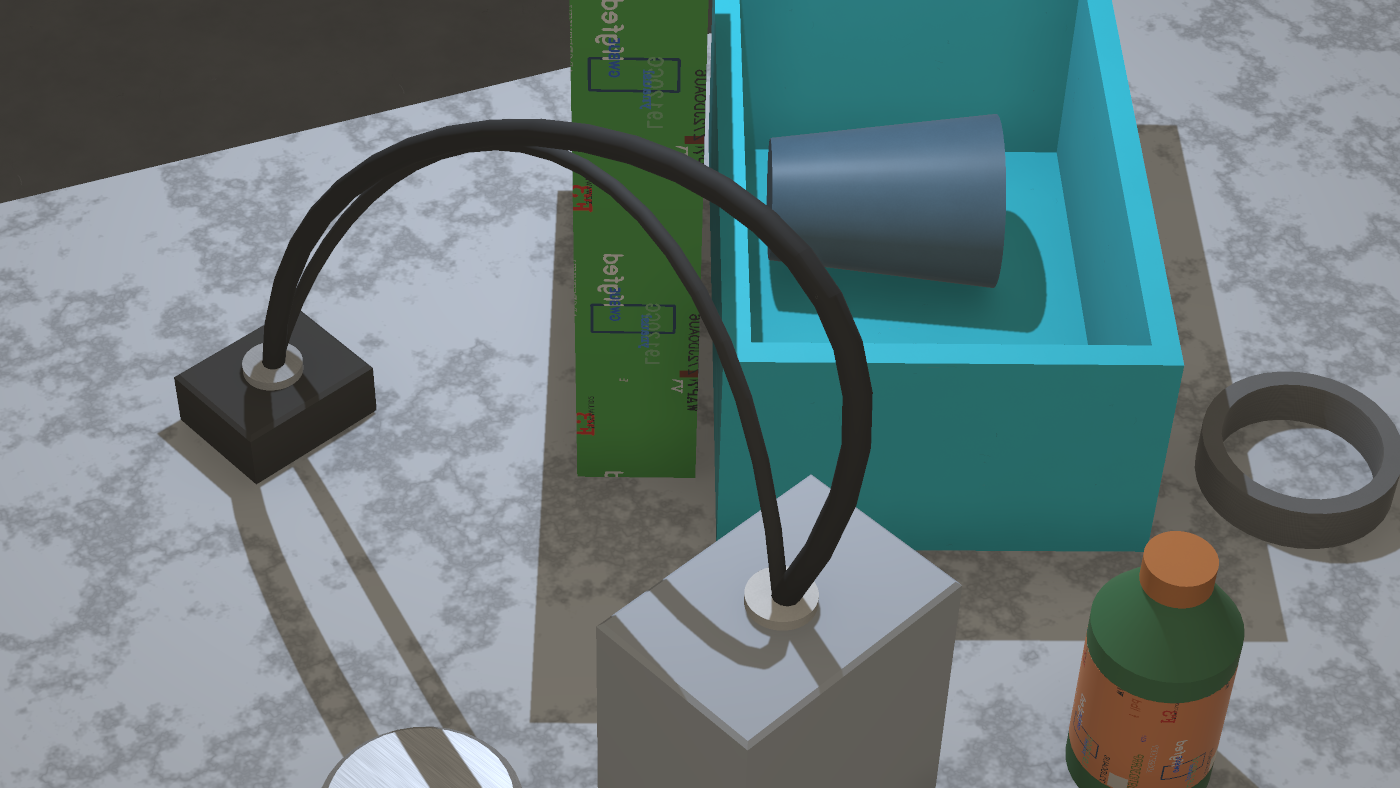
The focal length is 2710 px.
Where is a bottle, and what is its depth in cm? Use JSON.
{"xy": [1156, 672], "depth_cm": 108.8}
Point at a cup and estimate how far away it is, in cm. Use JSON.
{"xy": [897, 197], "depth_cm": 132.7}
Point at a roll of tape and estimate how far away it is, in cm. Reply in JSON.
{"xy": [1284, 510], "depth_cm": 124.9}
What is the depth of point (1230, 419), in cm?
130.5
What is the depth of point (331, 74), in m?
2.577
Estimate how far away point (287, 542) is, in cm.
125.3
